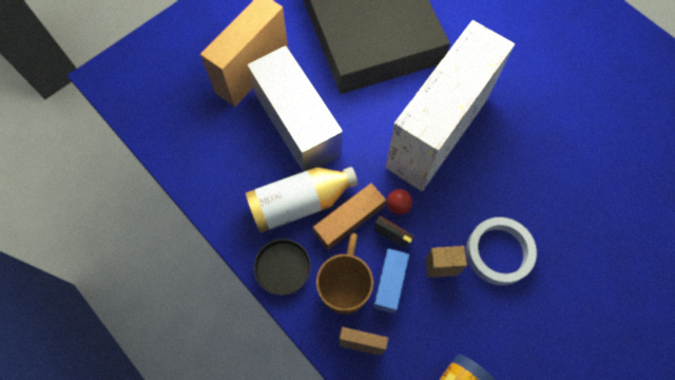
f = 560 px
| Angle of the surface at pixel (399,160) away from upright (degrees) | 0 |
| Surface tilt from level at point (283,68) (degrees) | 0 |
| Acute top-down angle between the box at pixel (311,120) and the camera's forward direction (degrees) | 31 |
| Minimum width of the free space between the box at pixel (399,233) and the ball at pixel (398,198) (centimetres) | 2.2 |
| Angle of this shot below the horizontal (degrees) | 69 |
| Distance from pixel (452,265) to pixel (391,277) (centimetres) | 9.0 |
